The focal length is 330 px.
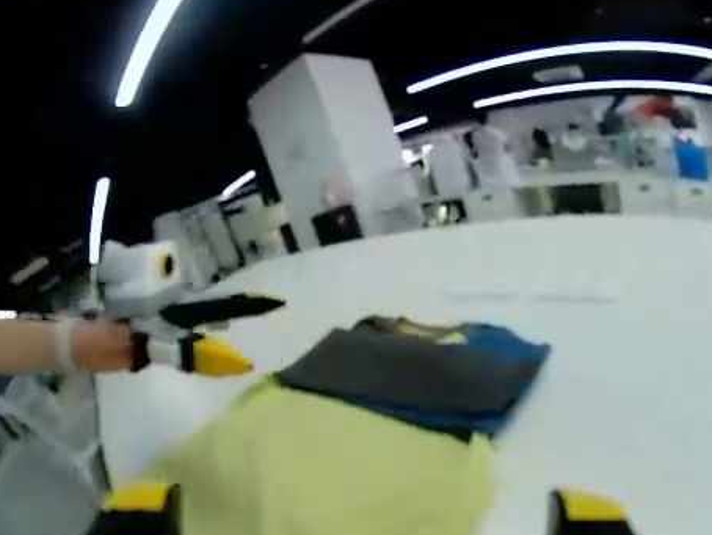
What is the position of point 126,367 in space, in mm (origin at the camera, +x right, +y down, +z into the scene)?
(-253, 95, 284)

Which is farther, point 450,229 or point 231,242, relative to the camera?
point 231,242

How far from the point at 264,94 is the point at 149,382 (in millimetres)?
3242

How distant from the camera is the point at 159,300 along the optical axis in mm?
279

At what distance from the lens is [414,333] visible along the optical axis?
433 mm

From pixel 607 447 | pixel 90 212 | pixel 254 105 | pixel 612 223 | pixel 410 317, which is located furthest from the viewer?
pixel 90 212

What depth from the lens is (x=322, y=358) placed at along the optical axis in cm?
44.1

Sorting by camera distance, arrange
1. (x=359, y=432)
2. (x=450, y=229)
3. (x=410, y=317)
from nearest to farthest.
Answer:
(x=359, y=432)
(x=410, y=317)
(x=450, y=229)

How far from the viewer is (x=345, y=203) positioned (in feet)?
9.645

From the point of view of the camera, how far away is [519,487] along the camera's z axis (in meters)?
0.168

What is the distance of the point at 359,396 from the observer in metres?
0.329

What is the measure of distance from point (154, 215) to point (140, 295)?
5736mm

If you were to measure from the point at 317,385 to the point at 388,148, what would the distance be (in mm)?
3205

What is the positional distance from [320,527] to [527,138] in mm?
6814

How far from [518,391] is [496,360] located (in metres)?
0.064

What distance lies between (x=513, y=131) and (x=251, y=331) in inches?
257.59

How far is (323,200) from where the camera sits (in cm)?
298.9

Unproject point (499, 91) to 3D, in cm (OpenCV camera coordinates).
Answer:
(267.2, -355.8, 530.0)

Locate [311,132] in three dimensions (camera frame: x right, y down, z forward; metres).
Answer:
(-0.409, -1.284, 2.888)

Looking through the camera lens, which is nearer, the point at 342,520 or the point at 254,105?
the point at 342,520

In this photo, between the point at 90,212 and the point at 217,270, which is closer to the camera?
the point at 90,212

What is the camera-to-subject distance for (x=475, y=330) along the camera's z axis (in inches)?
15.03

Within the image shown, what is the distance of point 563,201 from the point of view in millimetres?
2682
